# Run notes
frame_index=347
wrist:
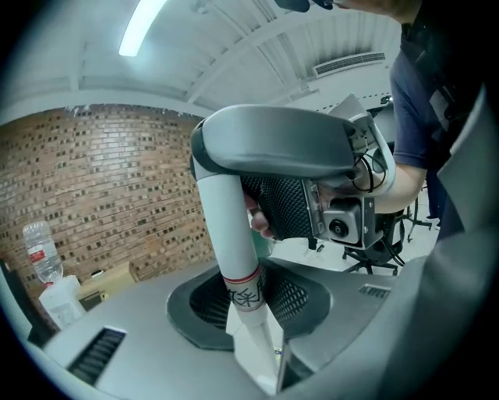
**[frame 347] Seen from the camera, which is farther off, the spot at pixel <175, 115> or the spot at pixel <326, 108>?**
Looks like the spot at pixel <326, 108>.

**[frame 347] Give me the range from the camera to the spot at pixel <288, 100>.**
It's about 2.4 metres away.

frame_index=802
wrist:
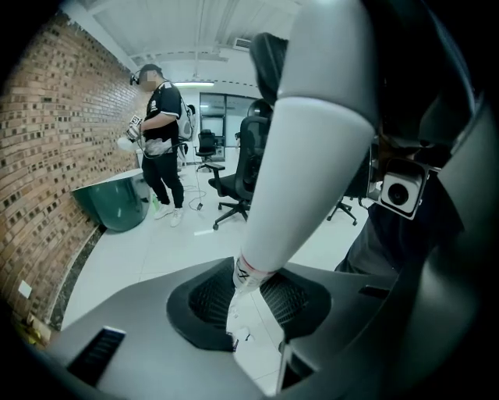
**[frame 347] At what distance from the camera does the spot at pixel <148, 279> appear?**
0.9 metres.

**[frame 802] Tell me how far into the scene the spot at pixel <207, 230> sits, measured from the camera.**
Roughly 1.2 metres from the viewpoint.

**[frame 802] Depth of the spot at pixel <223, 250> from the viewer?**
The depth is 1.0 metres.

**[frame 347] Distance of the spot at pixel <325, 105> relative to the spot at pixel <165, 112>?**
Close to 4.5 metres.

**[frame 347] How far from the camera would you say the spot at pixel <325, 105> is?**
Looks like 2.9 metres.

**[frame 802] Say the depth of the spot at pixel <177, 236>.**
The camera is 1.1 metres from the spot at pixel <177, 236>.

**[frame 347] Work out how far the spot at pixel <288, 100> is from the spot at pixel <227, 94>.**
Straight line: 1.6 metres.

